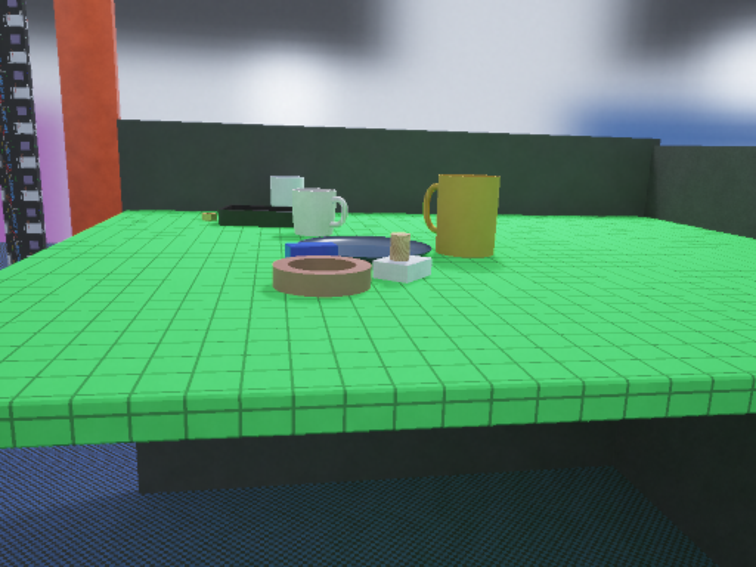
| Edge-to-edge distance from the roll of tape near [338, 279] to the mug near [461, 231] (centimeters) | 21.7 centimetres |
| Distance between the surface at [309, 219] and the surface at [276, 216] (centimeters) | 12.1 centimetres |
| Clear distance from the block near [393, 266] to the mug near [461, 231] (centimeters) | 13.8 centimetres |
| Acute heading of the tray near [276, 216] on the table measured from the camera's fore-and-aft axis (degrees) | 89° |
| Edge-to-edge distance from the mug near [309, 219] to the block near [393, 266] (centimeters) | 27.9 centimetres |
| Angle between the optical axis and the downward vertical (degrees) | 77° |
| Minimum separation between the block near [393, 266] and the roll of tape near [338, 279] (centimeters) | 2.0 centimetres |
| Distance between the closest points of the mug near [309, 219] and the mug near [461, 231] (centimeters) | 13.8 centimetres |
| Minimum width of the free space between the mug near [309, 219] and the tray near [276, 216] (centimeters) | 2.7 centimetres |
